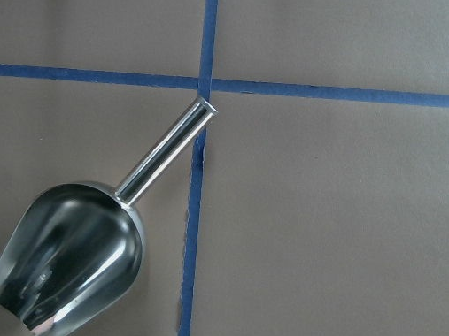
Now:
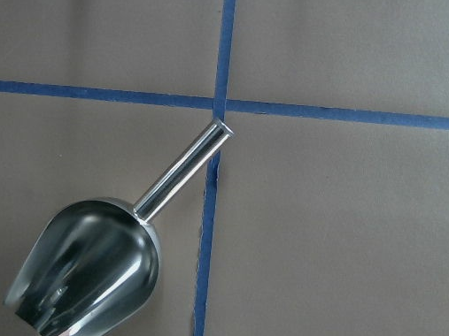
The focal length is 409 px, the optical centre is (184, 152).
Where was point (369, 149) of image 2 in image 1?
[359, 129]
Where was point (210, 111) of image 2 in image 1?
[195, 91]
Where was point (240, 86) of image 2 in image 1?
[225, 64]
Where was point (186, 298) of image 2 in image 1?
[173, 283]
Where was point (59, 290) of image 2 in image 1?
[43, 276]
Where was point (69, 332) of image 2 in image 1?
[53, 320]
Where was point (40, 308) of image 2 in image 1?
[22, 295]
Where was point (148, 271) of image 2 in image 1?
[132, 257]
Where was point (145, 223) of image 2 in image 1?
[128, 206]
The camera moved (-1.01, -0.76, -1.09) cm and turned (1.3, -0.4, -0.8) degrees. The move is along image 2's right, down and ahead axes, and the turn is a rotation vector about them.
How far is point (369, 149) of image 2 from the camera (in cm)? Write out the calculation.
In image 1: (359, 129)
Lens distortion: small
Corrected for the turn = (359, 129) rotated by (-1.3, 0.4, 0.8) degrees = (362, 141)
Disparity in y = 141 - 149 = -8 px, too small to triangulate
Estimated depth: about 34.4 cm
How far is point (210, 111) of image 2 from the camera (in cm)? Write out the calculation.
In image 1: (195, 91)
Lens distortion: small
Corrected for the turn = (195, 91) rotated by (-1.3, 0.4, 0.8) degrees = (199, 101)
Disparity in x = 199 - 210 = -11 px
Pixels from centre = 199 - 184 = 15 px
Depth = (focal length * move right - pixels from centre * move ahead) / disparity = (409 * (-1.01) - 15 * (-1.09)) / (-11) = (-413.09 - (-16.35)) / (-11) = -396.74 / (-11) = 36.1 cm
